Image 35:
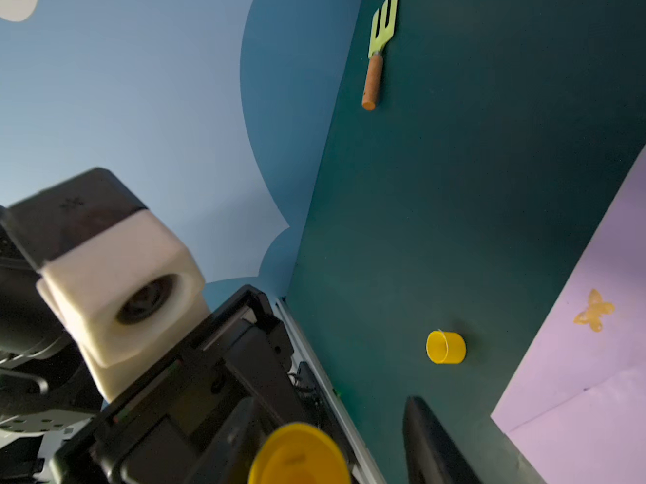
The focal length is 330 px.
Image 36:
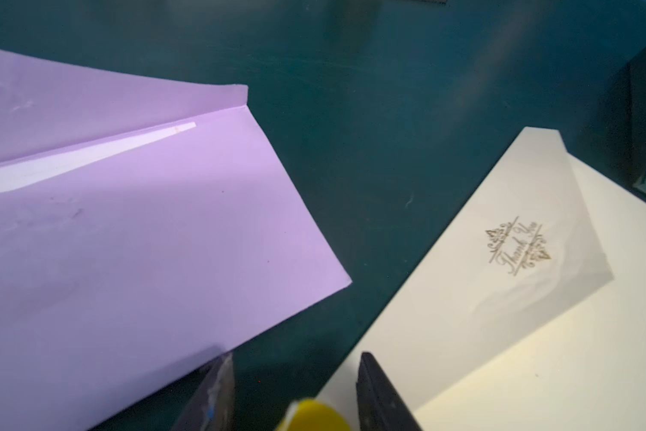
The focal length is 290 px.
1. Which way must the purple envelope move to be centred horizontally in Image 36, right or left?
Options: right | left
right
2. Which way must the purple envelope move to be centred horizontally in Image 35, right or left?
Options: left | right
left
